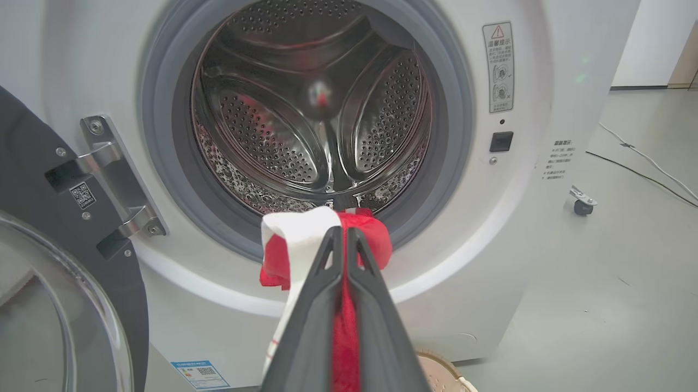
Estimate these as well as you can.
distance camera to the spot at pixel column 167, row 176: 0.282 metres
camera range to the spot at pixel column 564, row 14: 0.225 metres
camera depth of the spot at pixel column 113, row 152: 0.252 metres
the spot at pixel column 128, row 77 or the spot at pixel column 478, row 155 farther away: the spot at pixel column 478, row 155
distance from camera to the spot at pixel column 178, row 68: 0.228 metres
